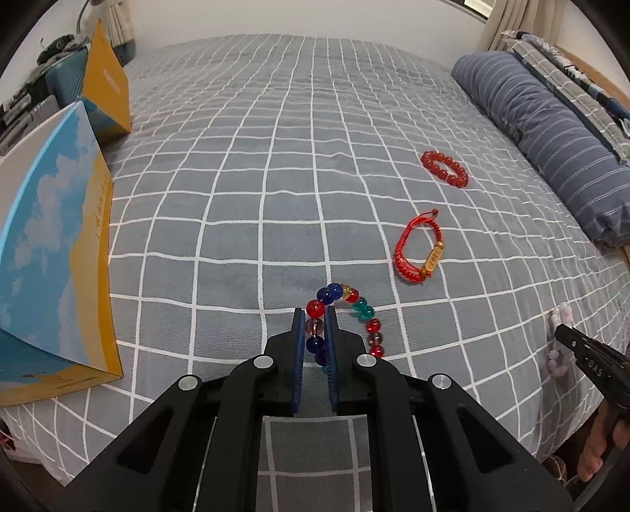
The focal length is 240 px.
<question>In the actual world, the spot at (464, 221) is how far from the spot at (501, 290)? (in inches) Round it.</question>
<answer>3</answer>
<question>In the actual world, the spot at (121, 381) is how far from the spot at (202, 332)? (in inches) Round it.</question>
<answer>3</answer>
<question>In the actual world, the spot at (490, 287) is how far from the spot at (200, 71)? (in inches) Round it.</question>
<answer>33</answer>
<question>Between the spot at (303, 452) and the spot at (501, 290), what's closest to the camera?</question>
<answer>spot at (303, 452)</answer>
